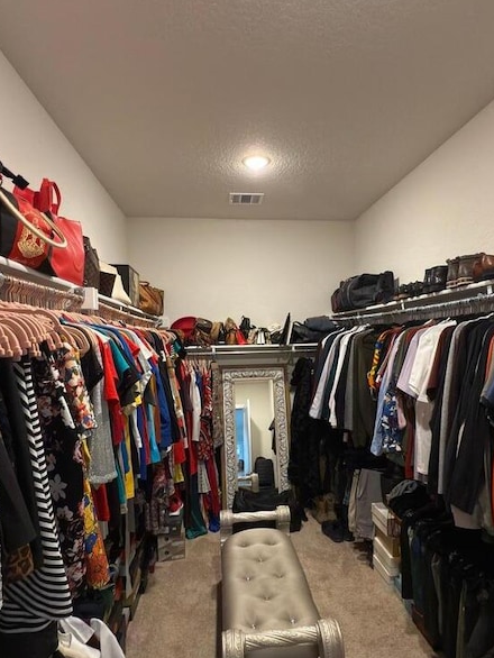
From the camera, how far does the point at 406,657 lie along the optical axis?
5.25ft

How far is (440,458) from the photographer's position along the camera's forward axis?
4.63 ft

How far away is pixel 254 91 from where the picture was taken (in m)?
1.92

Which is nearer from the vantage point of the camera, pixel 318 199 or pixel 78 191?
pixel 78 191

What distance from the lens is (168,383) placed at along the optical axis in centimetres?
208

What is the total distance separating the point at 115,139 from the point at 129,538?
2330 mm

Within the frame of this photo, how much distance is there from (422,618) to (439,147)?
9.05 ft

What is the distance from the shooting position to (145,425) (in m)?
1.68

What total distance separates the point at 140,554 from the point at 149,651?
1.93ft

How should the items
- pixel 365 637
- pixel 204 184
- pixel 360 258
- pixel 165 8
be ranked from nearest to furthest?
pixel 165 8 → pixel 365 637 → pixel 204 184 → pixel 360 258

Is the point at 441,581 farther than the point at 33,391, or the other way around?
the point at 441,581

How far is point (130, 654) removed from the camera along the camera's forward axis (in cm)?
172

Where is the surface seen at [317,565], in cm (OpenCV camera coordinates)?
(50, 167, 241)

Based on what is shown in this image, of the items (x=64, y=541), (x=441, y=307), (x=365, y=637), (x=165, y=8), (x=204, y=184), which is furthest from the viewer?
(x=204, y=184)

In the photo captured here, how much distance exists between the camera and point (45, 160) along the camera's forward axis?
6.60 ft

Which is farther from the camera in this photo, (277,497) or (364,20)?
(277,497)

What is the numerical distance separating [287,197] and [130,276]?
1504mm

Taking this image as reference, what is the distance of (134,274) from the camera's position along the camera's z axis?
9.36 ft

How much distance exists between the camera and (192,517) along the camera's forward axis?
2992 mm

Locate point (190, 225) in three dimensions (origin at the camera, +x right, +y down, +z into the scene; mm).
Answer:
(-538, -996, 3687)

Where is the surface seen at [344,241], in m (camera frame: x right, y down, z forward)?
(1.04, -0.90, 3.87)

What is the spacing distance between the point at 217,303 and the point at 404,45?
2490mm

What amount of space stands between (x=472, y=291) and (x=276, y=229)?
233 centimetres
